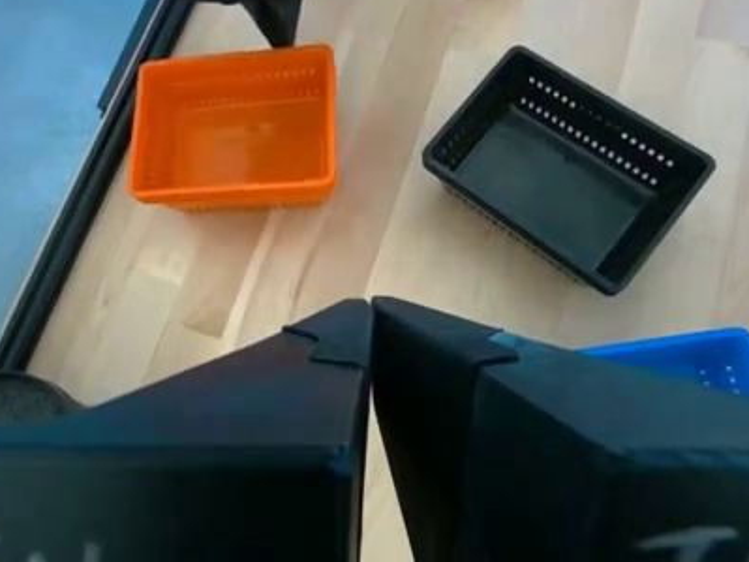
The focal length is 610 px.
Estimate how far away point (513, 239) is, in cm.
47.1
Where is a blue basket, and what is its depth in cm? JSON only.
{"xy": [714, 358], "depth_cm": 38.2}
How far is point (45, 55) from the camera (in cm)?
187.0
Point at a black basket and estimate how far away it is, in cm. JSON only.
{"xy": [560, 164], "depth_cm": 48.5}
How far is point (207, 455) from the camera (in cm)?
3.9
